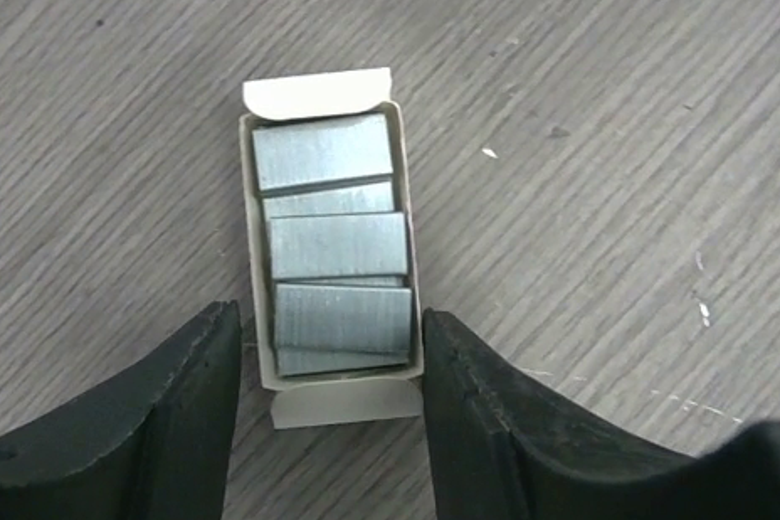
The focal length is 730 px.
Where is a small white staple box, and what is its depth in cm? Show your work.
Pixel: (328, 399)
Endpoints: (317, 75), (346, 422)
Size in pixels = √((346 - 317)² + (422 - 75)²) = 348 px
Physical size ≈ 7.0 cm
Depth = focal length · physical size / size in pixels = 730 · 7.0 / 348 = 14.7 cm
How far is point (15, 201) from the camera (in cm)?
15.6
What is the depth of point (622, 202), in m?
0.153
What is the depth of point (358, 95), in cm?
14.1
